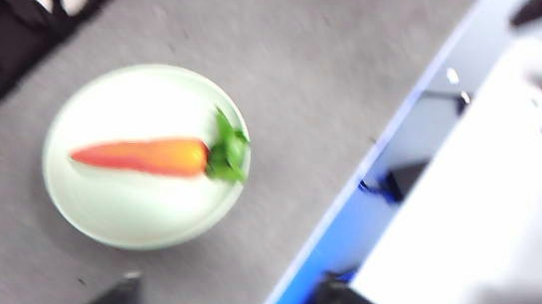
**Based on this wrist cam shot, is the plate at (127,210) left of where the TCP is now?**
Yes.

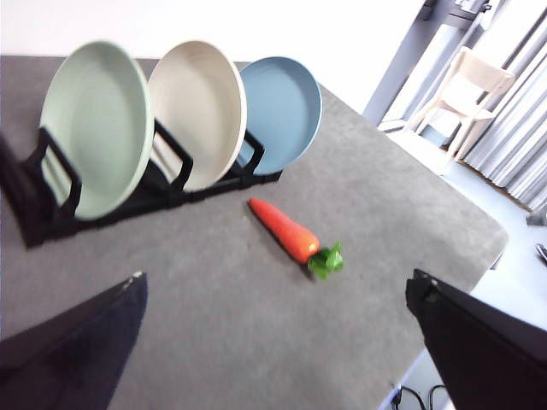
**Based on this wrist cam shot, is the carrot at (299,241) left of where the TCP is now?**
No.

